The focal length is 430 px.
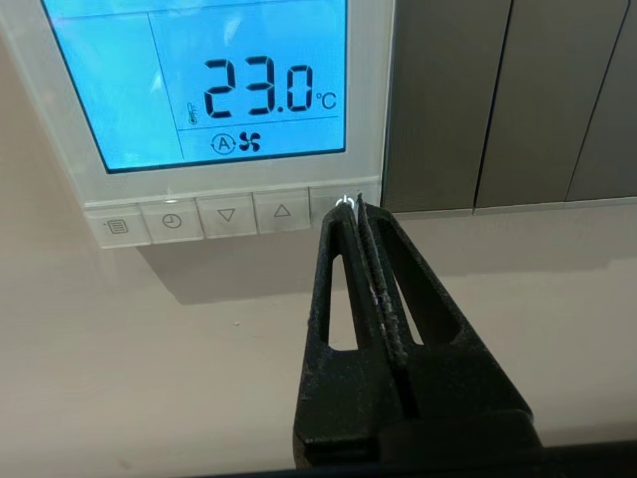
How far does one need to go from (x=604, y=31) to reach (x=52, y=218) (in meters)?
0.17

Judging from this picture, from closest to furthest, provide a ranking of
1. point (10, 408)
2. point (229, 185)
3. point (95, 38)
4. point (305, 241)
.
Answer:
point (95, 38)
point (229, 185)
point (305, 241)
point (10, 408)

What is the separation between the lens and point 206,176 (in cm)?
11.5

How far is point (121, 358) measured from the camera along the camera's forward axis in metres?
0.18

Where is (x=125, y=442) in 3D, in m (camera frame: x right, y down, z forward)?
(-0.102, 0.107, 0.218)

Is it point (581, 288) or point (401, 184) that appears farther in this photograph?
point (581, 288)

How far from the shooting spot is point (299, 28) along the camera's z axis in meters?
0.10

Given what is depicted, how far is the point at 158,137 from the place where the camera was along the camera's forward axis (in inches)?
4.20

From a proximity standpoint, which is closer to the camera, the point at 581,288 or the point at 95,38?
the point at 95,38

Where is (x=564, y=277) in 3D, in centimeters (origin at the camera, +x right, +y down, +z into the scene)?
(10.1, 1.6, 18.0)

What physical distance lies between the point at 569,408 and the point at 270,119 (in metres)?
0.24

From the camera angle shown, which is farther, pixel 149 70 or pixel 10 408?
pixel 10 408

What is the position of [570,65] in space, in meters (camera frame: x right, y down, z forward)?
(0.063, -0.044, 0.110)

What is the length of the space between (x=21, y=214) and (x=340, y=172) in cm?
10.4

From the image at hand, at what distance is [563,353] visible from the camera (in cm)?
21.3

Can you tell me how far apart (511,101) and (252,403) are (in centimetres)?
17.3

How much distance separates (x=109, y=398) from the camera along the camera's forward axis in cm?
19.6

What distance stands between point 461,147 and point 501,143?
1.1 cm

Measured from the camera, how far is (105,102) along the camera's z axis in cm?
10.0

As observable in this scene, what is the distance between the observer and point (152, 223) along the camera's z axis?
121 millimetres

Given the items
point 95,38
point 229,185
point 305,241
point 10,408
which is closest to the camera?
point 95,38

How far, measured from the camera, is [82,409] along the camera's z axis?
199 millimetres

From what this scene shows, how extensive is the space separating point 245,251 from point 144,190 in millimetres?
46
